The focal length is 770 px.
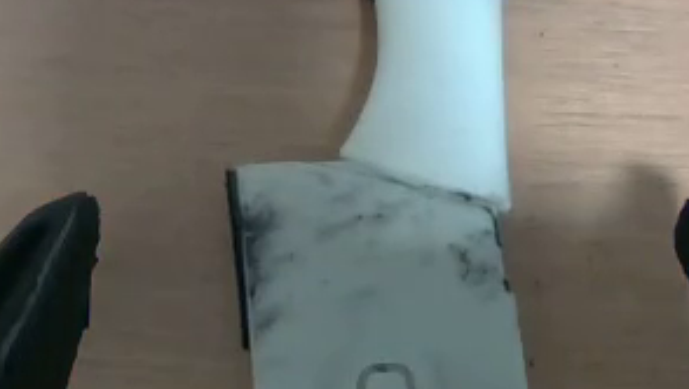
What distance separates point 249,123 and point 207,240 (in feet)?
0.09

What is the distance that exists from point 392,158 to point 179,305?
0.05m

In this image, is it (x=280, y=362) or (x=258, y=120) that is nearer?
(x=280, y=362)

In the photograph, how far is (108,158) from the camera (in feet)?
0.53

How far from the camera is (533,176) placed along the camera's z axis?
0.16 meters

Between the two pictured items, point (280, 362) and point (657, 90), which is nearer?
point (280, 362)

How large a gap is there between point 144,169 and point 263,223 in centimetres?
4.1

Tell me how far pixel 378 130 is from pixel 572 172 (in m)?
0.05

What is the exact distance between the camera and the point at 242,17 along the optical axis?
174 mm

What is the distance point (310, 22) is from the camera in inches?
6.86

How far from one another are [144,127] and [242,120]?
0.069ft

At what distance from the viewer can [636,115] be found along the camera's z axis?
165 mm

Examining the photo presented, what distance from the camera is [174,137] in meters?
0.16

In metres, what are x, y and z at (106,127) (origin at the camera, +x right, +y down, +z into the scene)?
(-0.051, -0.014, 0.164)

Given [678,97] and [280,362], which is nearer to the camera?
[280,362]

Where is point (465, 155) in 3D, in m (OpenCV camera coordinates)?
(0.022, -0.007, 0.140)

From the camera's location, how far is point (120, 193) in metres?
0.16

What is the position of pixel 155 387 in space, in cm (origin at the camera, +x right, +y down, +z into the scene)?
(-3.6, 3.7, 14.5)

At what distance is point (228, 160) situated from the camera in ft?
0.53

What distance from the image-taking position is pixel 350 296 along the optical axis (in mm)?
127

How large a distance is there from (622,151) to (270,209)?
0.08 m
